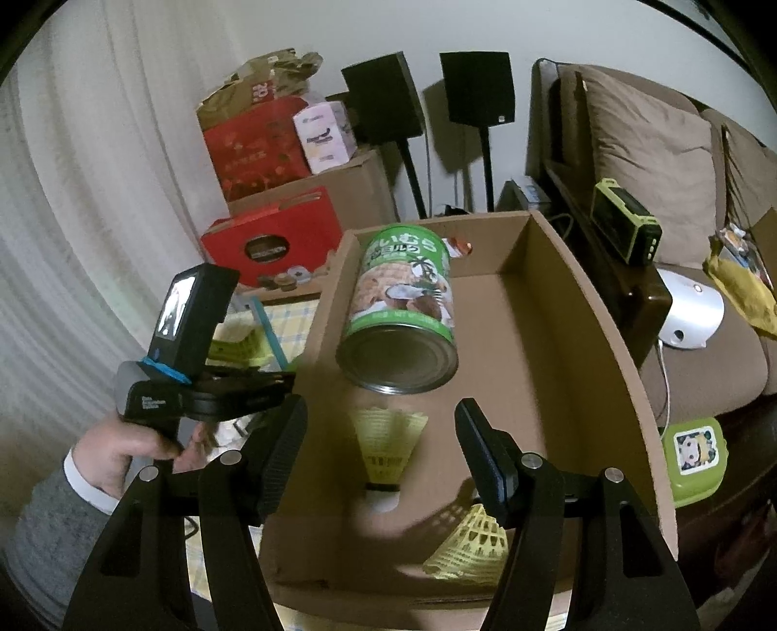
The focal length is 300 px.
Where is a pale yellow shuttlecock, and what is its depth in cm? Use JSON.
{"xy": [387, 435], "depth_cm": 21.2}
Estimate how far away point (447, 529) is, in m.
0.185
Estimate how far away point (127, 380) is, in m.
0.132
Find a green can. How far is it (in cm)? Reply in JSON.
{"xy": [397, 347], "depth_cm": 23.2}
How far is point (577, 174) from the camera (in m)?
0.623
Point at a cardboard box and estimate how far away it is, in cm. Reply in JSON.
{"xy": [325, 134], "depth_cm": 57.0}
